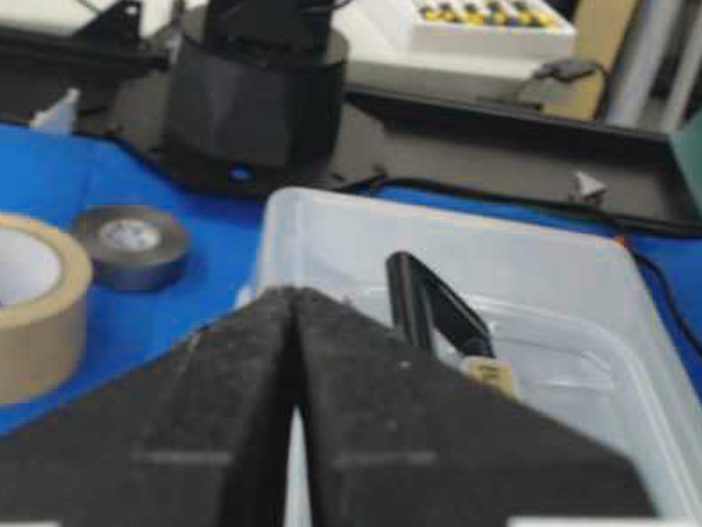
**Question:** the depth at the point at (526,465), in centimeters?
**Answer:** Approx. 8.8 centimeters

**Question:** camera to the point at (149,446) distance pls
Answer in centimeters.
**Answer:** Approx. 9.2 centimeters

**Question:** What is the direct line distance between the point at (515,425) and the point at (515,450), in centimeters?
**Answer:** Approx. 0.6 centimeters

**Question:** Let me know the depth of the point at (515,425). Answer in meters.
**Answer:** Approx. 0.097 meters

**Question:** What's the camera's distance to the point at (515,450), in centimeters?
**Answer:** Approx. 9.1 centimeters

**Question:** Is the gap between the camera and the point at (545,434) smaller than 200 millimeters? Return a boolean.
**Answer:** True

